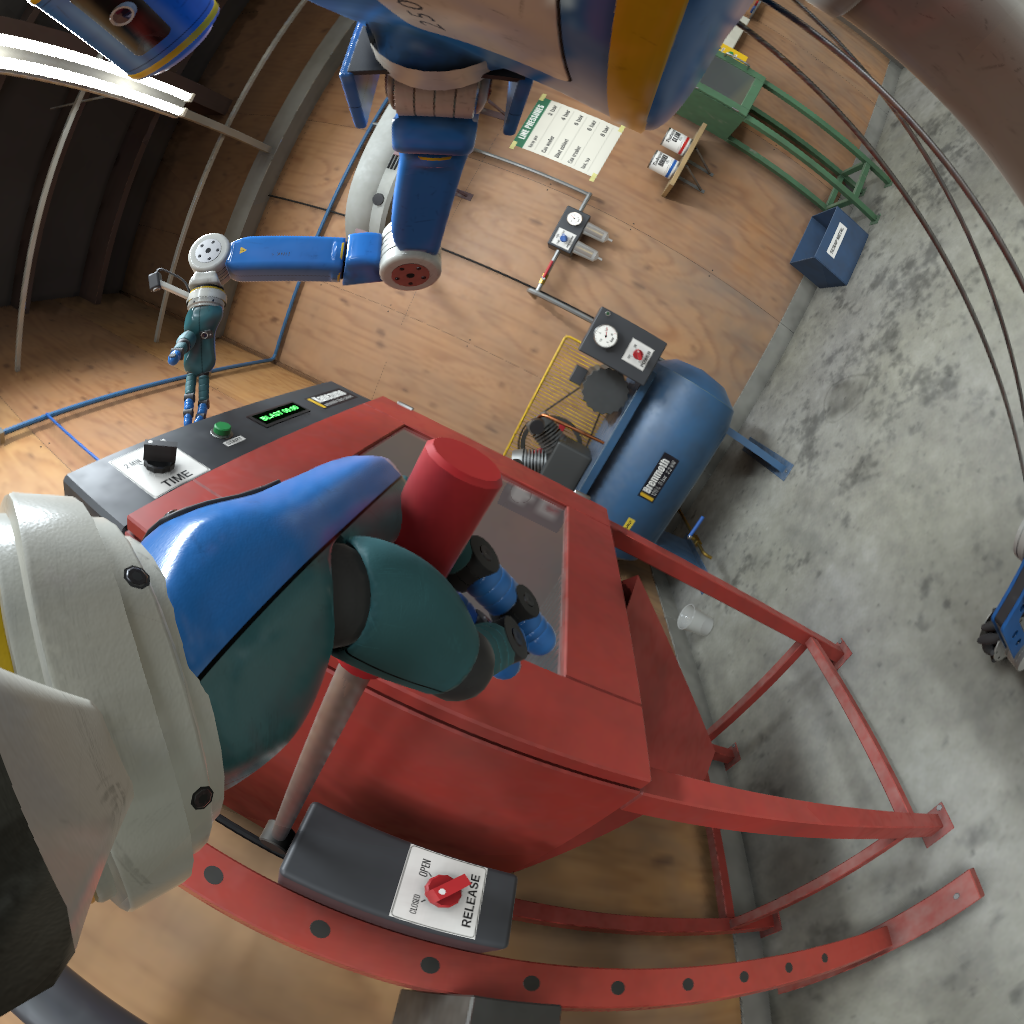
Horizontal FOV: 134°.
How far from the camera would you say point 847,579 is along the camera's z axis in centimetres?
99.7

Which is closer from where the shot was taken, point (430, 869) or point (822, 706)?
point (430, 869)

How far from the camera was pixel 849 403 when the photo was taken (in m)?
1.250

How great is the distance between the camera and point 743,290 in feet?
5.860

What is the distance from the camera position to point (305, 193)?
1801 mm

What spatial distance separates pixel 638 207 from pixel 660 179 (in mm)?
207

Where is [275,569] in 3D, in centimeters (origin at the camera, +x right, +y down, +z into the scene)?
(-3.8, 0.9, 6.3)

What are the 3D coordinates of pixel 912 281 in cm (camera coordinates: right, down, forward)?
(151.0, -86.9, 98.2)

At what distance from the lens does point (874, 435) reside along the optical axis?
42.31 inches

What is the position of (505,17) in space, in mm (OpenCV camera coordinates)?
(-3, -251, 118)

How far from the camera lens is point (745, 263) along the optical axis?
5.670 feet

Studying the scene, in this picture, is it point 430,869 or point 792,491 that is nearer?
point 430,869

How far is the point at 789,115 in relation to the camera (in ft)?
4.285

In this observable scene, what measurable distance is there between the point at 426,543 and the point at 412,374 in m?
2.236

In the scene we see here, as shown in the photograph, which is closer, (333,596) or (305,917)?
(333,596)

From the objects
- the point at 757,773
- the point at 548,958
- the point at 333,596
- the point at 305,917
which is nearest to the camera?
the point at 333,596

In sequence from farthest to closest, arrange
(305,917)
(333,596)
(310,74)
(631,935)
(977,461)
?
(310,74), (977,461), (631,935), (305,917), (333,596)

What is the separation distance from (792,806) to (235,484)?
0.700 metres

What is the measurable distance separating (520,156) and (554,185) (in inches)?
9.43

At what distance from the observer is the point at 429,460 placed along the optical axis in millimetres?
110

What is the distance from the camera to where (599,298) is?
191.5 centimetres

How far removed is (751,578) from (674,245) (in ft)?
5.188

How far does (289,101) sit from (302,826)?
3032mm
